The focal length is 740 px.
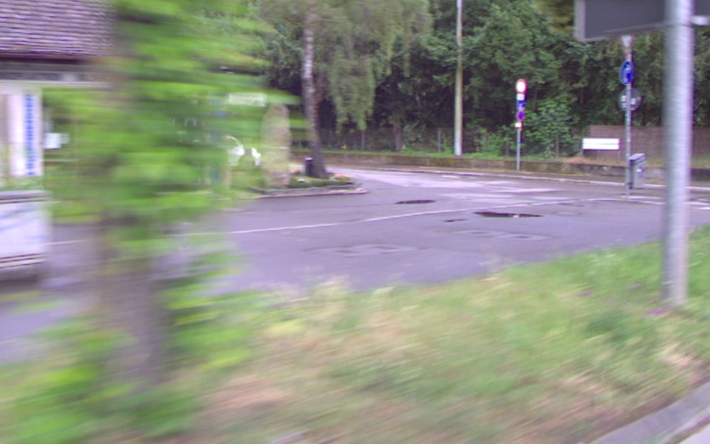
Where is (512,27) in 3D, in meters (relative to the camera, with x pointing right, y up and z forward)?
(6.50, 7.89, 31.99)

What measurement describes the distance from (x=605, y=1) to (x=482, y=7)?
91.2 ft

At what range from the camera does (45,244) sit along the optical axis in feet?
22.9

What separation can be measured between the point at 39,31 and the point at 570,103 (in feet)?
97.9

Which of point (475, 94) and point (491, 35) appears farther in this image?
point (475, 94)

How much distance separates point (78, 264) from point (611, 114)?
28999 millimetres

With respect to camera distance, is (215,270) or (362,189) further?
(362,189)

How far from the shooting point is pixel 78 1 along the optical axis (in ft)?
52.1

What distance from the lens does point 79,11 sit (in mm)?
15659

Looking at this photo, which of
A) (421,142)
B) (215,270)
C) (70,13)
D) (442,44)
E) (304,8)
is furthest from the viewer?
(421,142)

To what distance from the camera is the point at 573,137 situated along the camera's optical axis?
106 ft

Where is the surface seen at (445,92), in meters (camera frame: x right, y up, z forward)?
(4.55, 6.44, 39.01)

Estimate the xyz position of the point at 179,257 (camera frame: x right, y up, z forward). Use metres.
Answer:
(-2.12, -0.42, 8.79)

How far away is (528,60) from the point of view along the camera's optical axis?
3308 cm

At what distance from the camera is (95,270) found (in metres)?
7.78

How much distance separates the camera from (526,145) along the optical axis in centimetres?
3349

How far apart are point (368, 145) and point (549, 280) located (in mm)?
35907

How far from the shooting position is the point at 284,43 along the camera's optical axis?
38.8 meters

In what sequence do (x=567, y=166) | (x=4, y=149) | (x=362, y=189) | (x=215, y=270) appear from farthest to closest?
(x=567, y=166) > (x=362, y=189) > (x=215, y=270) > (x=4, y=149)

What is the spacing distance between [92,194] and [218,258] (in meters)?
8.11

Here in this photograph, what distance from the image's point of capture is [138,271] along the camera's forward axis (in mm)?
7652

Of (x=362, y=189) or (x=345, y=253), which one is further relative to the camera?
(x=362, y=189)

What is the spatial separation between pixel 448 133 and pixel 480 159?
677 centimetres
